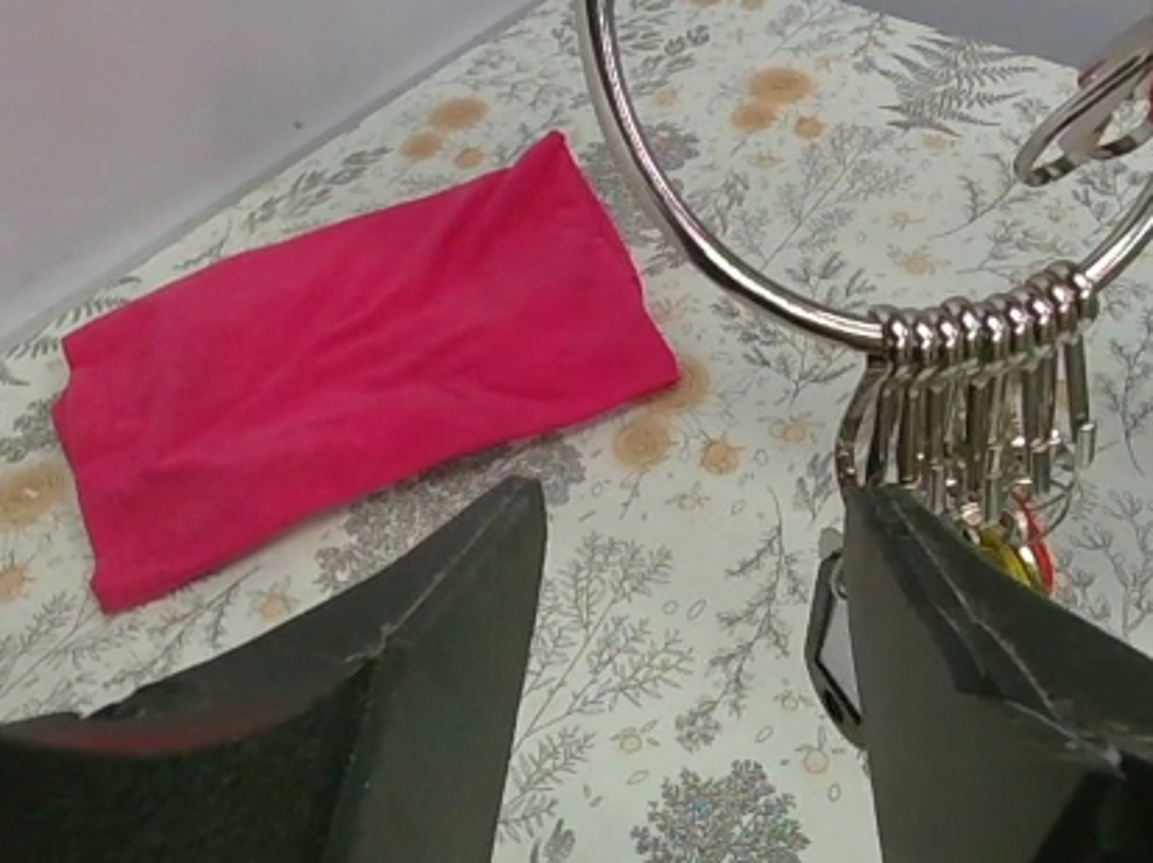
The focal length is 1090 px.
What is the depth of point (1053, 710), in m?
0.074
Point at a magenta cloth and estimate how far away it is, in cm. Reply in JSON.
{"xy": [339, 358], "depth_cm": 55.6}
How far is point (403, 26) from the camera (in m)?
0.788
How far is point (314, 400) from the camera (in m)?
0.534
